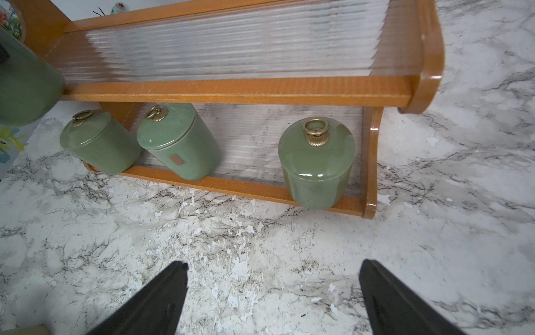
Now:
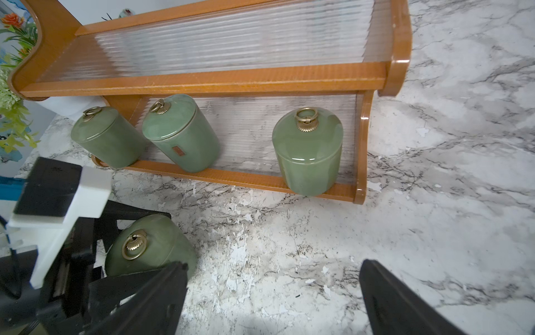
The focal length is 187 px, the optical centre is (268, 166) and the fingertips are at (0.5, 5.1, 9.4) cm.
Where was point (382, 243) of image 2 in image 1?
[391, 259]
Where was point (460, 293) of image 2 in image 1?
[474, 316]
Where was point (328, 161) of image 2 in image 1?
[338, 178]
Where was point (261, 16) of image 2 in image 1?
[263, 16]
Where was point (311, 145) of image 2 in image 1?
[321, 160]
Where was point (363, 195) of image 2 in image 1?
[374, 210]
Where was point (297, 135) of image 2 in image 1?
[306, 149]
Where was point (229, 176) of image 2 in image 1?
[230, 186]
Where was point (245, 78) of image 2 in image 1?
[251, 89]
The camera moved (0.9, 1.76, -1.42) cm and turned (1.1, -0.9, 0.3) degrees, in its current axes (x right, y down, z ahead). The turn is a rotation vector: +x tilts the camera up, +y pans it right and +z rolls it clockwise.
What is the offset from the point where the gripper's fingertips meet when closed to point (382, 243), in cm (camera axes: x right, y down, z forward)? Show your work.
Same point in image 1: (391, 259)
Lens distortion: small
Without the rotation = (391, 259) rotated by (-1.1, 0.9, -0.3) degrees = (397, 264)
Shift in y = 264 − 243 = 21 px
Pixels from centre = 264 − 166 = 98 px
Depth = (focal length × move down − pixels from centre × move ahead) ÷ shift = (187 × 1.76 − 98 × (-1.42)) ÷ 21 = (329.12 − (-139.16)) ÷ 21 = 468.28 ÷ 21 = 22.3 cm
Right of the camera ≈ 13.5 cm
Down from the camera ≈ 8.5 cm
Offset = (right, down, depth) − fingertips = (13.5, 8.5, 22.3) − (0.5, 5.1, 9.4) = (13.0, 3.4, 12.9) cm
Is that point where the fingertips would close? no
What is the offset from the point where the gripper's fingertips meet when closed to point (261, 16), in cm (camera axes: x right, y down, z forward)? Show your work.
Same point in image 1: (263, 16)
Lens distortion: small
Without the rotation = (263, 16) rotated by (-1.1, 0.9, -0.3) degrees = (265, 22)
Shift in y = 22 − 16 = 6 px, too small to triangulate
Depth by eye ≈ 21.6 cm
Right of the camera ≈ -0.8 cm
Down from the camera ≈ -16.2 cm
Offset = (right, down, depth) − fingertips = (-0.8, -16.2, 21.6) − (0.5, 5.1, 9.4) = (-1.3, -21.3, 12.2) cm
Is that point where the fingertips would close? no
